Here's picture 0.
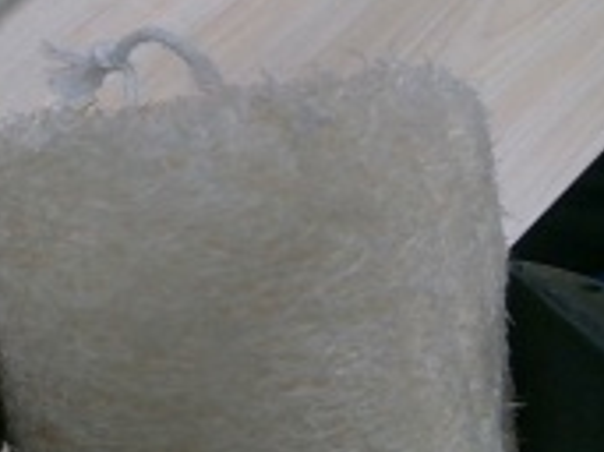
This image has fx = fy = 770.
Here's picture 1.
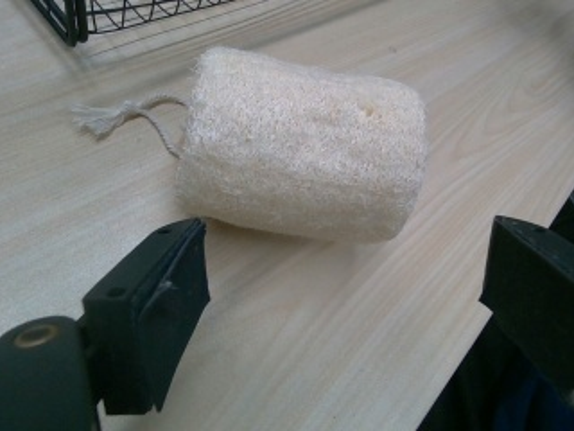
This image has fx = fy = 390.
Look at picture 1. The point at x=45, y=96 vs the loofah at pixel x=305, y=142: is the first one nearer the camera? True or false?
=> false
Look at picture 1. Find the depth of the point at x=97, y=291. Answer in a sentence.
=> I'd say 2.7 inches.
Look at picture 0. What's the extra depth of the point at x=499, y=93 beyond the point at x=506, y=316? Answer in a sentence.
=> I'd say 8.2 inches.
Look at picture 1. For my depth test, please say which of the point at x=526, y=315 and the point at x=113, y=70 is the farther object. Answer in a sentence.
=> The point at x=113, y=70 is further.
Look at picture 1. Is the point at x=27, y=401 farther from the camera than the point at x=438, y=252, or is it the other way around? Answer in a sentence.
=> It's the point at x=438, y=252.
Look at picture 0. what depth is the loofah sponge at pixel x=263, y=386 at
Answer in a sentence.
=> Its depth is about 2.9 inches.
